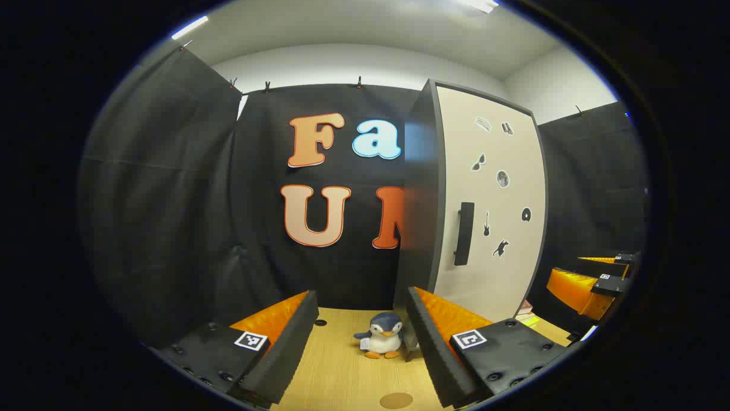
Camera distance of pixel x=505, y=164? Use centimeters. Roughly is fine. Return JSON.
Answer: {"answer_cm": 38}
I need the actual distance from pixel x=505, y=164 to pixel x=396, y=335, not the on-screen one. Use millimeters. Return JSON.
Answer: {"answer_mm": 654}
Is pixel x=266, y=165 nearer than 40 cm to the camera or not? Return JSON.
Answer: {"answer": false}
